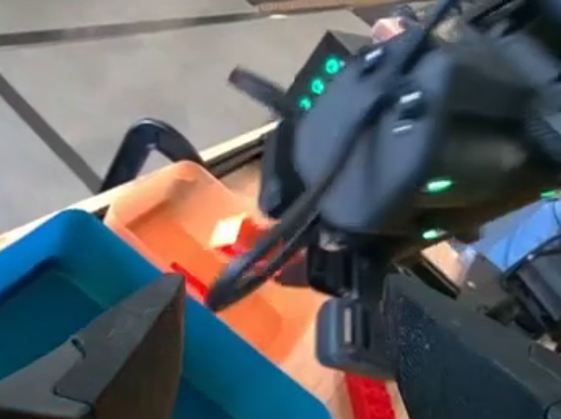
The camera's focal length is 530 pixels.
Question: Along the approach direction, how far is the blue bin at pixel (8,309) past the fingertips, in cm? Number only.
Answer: 24.3

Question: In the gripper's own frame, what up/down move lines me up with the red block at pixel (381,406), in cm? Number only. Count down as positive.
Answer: 27.9

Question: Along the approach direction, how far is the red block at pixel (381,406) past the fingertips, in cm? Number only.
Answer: 29.4

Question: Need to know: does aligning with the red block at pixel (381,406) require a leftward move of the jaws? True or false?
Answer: false

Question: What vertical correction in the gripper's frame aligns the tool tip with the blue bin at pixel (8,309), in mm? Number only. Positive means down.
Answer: 147

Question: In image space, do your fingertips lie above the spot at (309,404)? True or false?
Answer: true

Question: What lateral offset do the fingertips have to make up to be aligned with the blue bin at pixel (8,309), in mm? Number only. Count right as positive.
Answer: -186

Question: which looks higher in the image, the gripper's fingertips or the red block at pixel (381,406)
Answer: the gripper's fingertips

